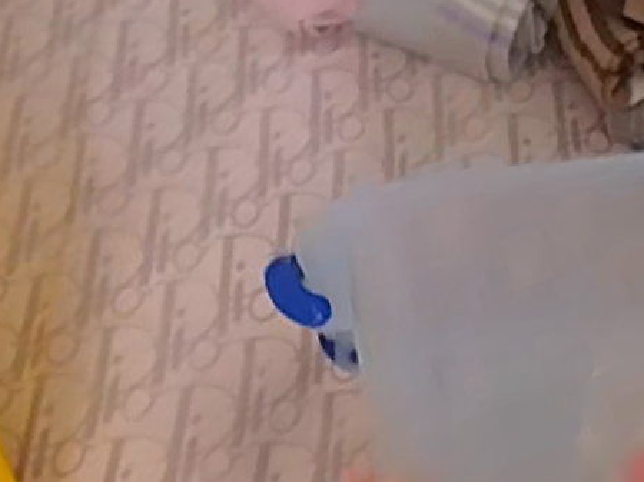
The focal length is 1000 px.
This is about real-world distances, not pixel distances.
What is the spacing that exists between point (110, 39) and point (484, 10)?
0.203 metres

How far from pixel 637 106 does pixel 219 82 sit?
21.6cm

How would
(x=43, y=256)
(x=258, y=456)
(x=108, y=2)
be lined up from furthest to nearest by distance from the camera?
(x=108, y=2) → (x=43, y=256) → (x=258, y=456)

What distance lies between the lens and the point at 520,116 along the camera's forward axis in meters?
0.504

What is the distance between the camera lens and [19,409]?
1.539 feet

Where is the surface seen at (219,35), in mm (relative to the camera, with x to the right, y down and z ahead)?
(-54, -111, 545)

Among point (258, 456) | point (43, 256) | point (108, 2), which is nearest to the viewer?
point (258, 456)

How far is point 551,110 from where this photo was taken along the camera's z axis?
1.662 ft

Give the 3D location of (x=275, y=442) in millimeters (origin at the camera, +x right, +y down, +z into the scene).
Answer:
(-19, 88, 454)

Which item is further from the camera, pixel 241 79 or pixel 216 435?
pixel 241 79

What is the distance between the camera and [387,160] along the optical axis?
1.663 ft

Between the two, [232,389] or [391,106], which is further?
[391,106]

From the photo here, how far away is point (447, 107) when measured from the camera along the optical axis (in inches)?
20.19

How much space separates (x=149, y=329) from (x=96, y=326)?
0.079 ft

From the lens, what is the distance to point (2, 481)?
427mm

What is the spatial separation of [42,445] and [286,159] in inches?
6.76

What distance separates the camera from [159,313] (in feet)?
1.589

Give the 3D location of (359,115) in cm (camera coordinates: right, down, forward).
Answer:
(2.0, -6.5, 51.6)

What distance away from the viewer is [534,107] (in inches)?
19.93

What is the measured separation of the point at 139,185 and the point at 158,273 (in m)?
0.049

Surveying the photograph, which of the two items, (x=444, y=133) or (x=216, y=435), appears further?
(x=444, y=133)

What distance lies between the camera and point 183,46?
1.785 feet

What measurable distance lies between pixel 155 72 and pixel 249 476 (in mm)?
219
